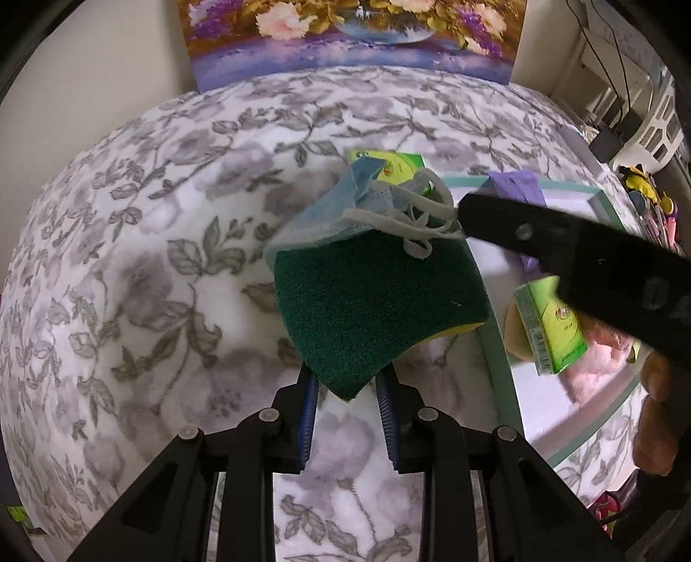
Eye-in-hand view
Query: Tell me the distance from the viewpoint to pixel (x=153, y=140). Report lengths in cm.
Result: 24.8 cm
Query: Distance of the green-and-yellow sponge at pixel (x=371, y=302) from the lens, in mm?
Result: 114 mm
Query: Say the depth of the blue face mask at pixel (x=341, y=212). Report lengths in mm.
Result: 113 mm
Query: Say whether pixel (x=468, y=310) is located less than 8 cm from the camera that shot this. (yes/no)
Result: no
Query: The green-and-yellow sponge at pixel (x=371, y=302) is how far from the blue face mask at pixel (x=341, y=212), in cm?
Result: 4.2 cm
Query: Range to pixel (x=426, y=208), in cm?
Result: 10.9 cm
